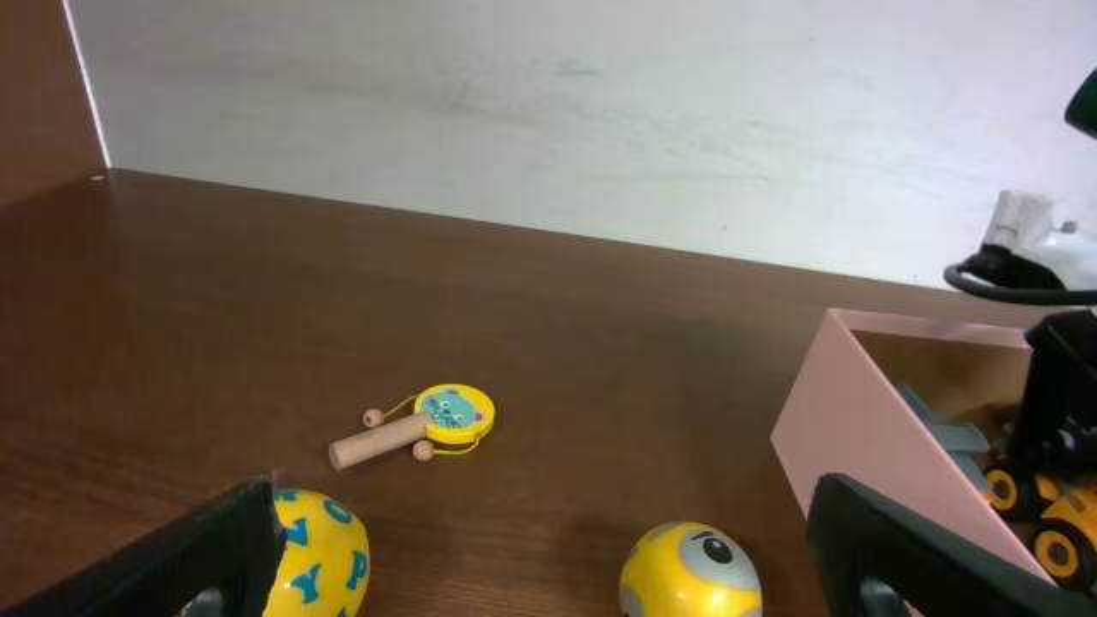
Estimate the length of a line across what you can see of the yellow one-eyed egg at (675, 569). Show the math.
True span ≈ 5.3 cm
Opposite edges: (623, 569), (755, 569)
Span in pixels = 755 − 623 = 132 px
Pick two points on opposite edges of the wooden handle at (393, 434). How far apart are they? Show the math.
True span ≈ 5.8 cm
Opposite edges: (332, 458), (431, 420)
Span in pixels = √((431 − 332)² + (458 − 420)²) = 106 px
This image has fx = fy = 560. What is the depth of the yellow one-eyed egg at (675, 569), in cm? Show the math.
Depth = focal length × true span ÷ span in pixels = 560 × 5.3 ÷ 132 = 22.5 cm
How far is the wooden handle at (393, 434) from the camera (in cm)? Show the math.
Depth = focal length × true span ÷ span in pixels = 560 × 5.8 ÷ 106 = 30.6 cm
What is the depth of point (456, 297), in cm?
48.0
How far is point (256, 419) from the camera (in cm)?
33.1
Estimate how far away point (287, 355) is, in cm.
38.6
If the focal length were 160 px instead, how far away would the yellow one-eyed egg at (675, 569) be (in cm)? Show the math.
Depth = focal length × true span ÷ span in pixels = 160 × 5.3 ÷ 132 = 6.4 cm
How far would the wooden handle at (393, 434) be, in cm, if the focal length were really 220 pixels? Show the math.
Depth = focal length × true span ÷ span in pixels = 220 × 5.8 ÷ 106 = 12.0 cm
